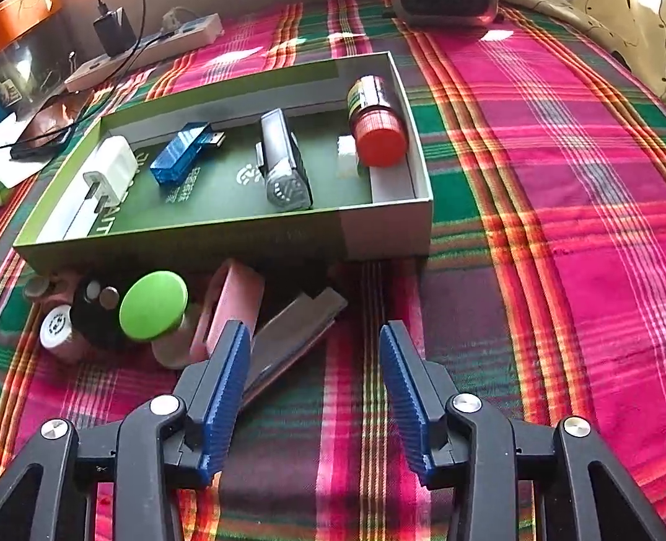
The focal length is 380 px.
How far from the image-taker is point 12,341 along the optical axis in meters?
0.18

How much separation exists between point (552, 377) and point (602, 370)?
0.080ft

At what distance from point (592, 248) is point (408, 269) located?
0.314 feet

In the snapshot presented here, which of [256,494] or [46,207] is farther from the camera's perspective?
[46,207]

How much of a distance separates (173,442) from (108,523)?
102mm

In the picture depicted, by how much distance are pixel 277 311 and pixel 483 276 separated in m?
0.09

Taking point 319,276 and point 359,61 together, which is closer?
point 319,276

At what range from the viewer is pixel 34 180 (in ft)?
0.97

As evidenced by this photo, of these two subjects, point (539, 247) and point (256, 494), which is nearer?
point (256, 494)

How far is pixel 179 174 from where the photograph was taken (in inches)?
9.00

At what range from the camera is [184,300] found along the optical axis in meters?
0.14

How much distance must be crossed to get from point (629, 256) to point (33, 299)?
0.32m

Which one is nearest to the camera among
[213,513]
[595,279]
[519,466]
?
[519,466]

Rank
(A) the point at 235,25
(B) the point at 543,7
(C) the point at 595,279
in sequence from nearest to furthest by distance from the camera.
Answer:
(C) the point at 595,279
(B) the point at 543,7
(A) the point at 235,25

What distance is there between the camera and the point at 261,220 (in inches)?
6.01

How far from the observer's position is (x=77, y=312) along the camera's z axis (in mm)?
157

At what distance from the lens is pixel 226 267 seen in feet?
0.52

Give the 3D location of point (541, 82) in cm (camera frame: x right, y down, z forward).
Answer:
(17.2, -14.6, 24.7)

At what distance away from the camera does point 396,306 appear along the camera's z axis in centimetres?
16.0

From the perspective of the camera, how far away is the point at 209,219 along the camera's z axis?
0.682 feet

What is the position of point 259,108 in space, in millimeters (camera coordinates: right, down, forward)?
(-53, -118, 257)

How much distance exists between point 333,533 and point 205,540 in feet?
0.16

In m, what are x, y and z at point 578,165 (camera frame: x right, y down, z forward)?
(0.150, -0.059, 0.189)
